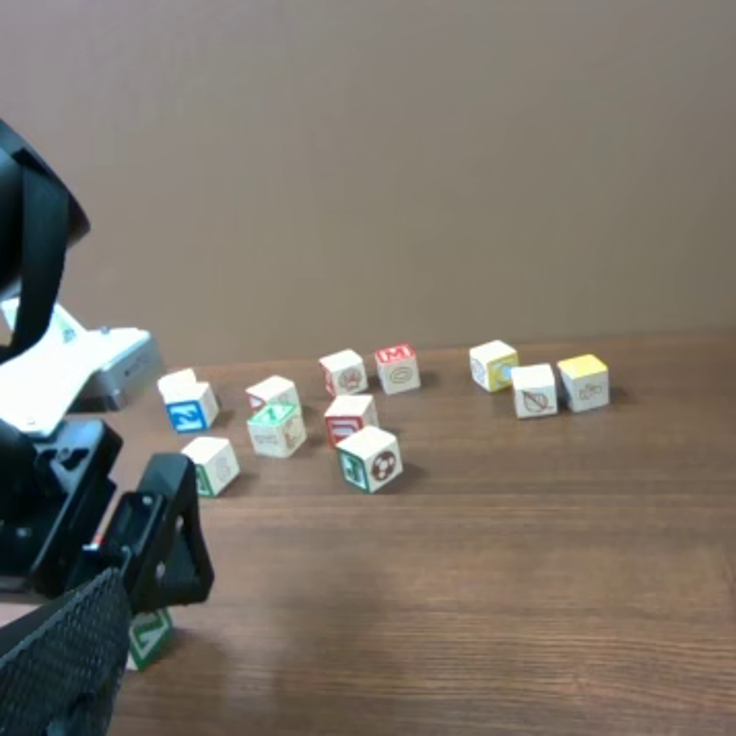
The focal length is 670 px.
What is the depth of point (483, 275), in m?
0.615
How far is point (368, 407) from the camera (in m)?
0.496
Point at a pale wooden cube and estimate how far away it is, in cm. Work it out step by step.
Position in the image: (368, 450)
Edge pixels: (345, 474), (396, 444)
Apparent span = √((396 − 345)² + (474 − 444)²) = 59 px
True span ≈ 4.1 cm
Distance = focal length × true span / apparent span = 670 × 4.1 / 59 = 46.6 cm
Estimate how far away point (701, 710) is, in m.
0.275
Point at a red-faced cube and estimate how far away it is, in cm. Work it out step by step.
Position in the image: (349, 413)
Edge pixels: (327, 423), (375, 411)
Apparent span = √((375 − 327)² + (423 − 411)²) = 49 px
True span ≈ 3.7 cm
Distance = focal length × true span / apparent span = 670 × 3.7 / 49 = 50.6 cm
